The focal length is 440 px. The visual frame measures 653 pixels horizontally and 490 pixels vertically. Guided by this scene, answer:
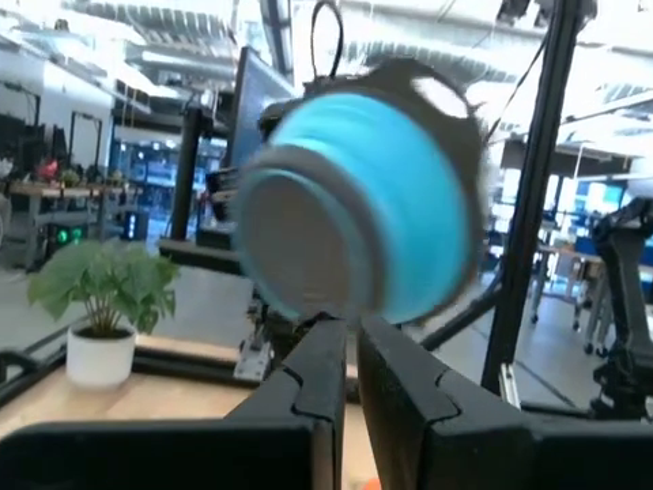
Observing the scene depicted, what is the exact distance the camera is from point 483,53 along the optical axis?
4.17m

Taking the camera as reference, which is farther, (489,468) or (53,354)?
(53,354)

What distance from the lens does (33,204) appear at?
430.4cm

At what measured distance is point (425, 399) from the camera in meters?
0.07

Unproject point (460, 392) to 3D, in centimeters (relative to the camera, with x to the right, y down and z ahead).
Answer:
(2.0, 2.2, 6.7)

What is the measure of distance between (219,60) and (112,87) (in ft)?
4.15

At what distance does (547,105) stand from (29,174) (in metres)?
4.76

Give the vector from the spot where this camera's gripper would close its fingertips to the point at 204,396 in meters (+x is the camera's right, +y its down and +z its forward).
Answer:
(-0.197, 0.218, 0.570)

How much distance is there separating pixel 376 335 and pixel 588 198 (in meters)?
5.63

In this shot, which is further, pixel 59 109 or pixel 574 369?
pixel 59 109

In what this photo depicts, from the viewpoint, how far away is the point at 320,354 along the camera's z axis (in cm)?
8.0

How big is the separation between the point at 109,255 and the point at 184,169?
2.484 ft

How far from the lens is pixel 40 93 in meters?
4.56

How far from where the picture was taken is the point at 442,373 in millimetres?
73

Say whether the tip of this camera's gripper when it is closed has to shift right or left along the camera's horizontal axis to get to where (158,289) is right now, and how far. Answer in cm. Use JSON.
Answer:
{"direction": "left", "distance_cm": 24.8}

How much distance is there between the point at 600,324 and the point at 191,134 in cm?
443.3

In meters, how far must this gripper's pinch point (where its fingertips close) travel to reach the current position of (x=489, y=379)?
0.74

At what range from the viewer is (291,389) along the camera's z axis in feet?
0.22

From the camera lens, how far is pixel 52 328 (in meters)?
3.01

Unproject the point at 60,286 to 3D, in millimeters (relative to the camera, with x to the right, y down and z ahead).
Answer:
(-346, 54, 552)

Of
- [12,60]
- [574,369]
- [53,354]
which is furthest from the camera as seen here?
[12,60]

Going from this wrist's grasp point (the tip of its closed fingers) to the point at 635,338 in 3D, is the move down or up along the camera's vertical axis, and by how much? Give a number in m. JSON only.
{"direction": "down", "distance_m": 0.141}

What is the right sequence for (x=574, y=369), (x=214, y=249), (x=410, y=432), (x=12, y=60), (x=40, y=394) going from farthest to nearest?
(x=12, y=60) > (x=574, y=369) > (x=214, y=249) > (x=40, y=394) > (x=410, y=432)

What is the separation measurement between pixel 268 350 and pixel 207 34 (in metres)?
4.49

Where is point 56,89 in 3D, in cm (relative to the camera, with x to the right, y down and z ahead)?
(-296.0, -170.5, 466.3)

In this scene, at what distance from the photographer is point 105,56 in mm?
4757

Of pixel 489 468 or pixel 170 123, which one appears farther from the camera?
pixel 170 123
